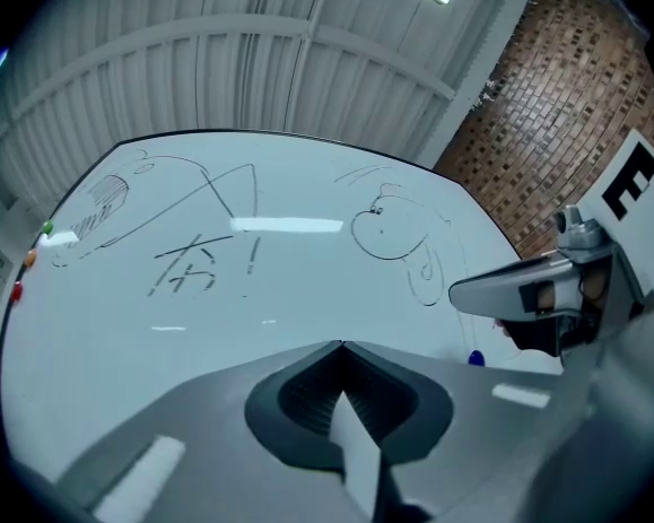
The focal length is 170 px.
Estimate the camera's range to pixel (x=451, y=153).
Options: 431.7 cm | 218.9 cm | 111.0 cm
111.0 cm
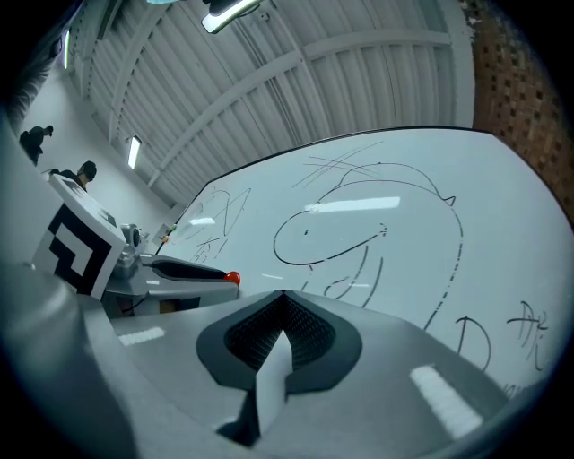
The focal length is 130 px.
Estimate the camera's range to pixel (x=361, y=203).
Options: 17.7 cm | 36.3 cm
17.7 cm
